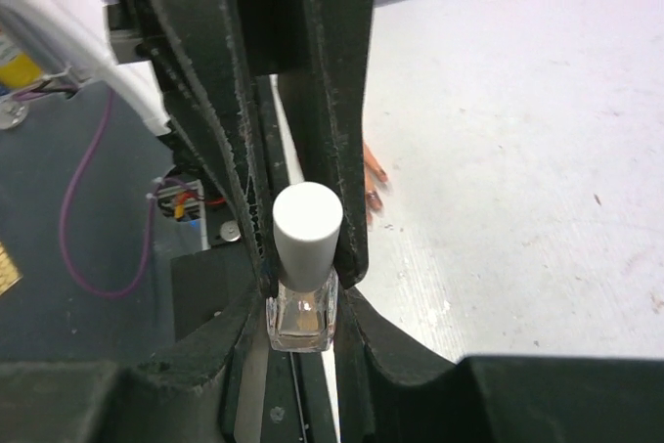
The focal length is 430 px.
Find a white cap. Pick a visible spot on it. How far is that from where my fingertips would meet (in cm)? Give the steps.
Where the fingertips would meet: at (301, 286), depth ≈ 14.9 cm
White cap: at (308, 204), depth ≈ 9.2 cm
Ahead = object depth - fingertip depth = 9.2 - 14.9 = -5.7 cm
Right of the fingertips ≈ 0.3 cm
Down from the fingertips ≈ -2.5 cm
Straight-line distance = sqrt(ahead^2 + right^2 + down^2) = sqrt((-5.7)^2 + 0.3^2 + (-2.5)^2) = 6.2 cm
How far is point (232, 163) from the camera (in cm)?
9.6
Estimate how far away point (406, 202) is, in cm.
52.2
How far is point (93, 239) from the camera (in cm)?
58.2
